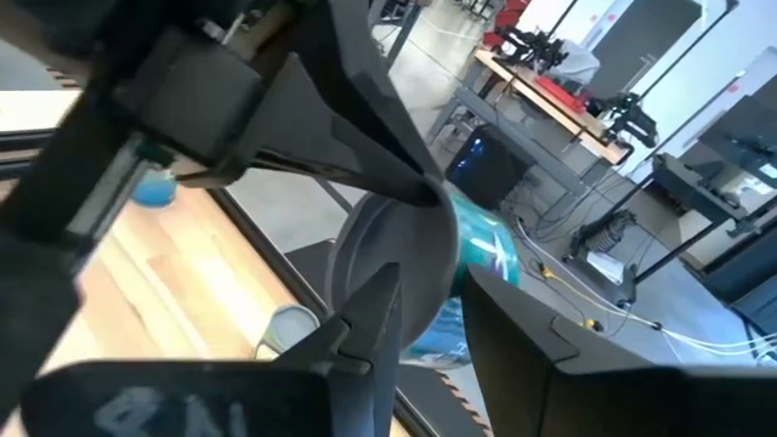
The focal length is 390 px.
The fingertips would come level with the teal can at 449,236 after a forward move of 0.019 m.
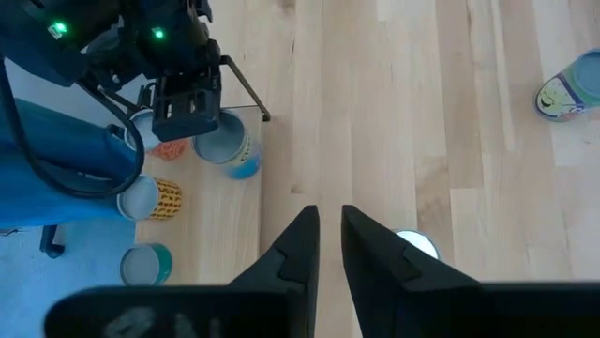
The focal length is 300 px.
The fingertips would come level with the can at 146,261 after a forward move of 0.253 m.
